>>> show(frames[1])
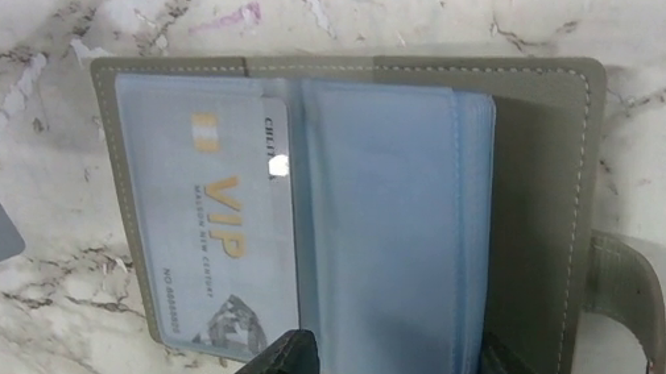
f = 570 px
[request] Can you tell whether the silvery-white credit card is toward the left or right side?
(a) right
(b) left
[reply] b
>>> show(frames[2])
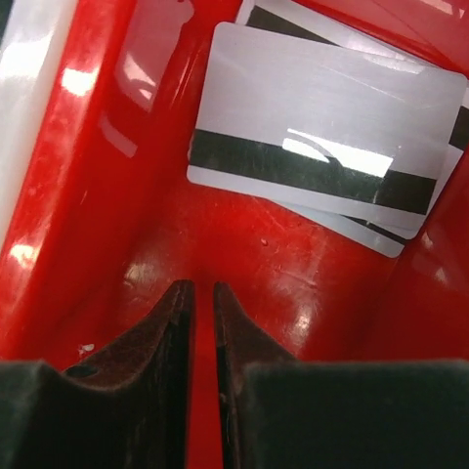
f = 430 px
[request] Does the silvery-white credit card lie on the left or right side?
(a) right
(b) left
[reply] a
